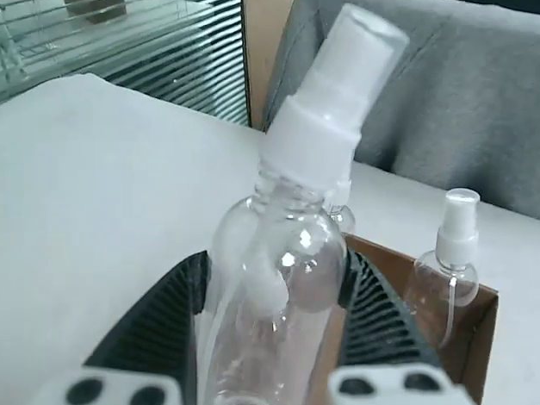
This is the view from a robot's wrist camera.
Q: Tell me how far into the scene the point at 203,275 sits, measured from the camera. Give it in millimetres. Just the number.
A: 116
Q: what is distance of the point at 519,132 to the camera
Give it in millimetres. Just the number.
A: 354
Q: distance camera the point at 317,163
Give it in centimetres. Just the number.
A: 8.8
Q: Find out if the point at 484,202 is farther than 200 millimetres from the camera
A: Yes
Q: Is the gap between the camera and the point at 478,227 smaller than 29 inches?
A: Yes
